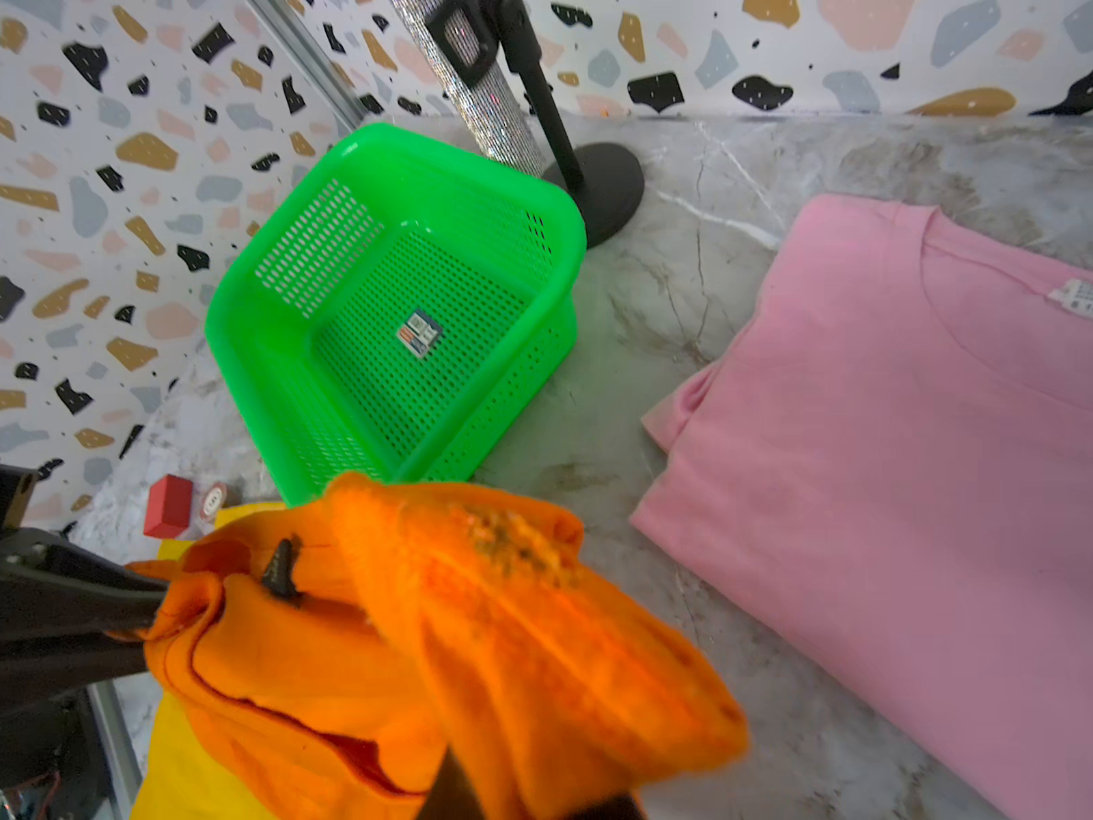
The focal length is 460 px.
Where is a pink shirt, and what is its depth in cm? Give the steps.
Position in the image: (949, 497)
Opposite edges: (913, 206), (913, 738)
Size in pixels = 738 - 206 = 532 px
Physical size ≈ 27.5 cm
Distance from the camera = focal length · physical size / size in pixels = 460 · 27.5 / 532 = 23.8 cm
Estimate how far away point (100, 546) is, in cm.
56.9
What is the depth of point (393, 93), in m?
0.68
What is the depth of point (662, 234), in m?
0.38
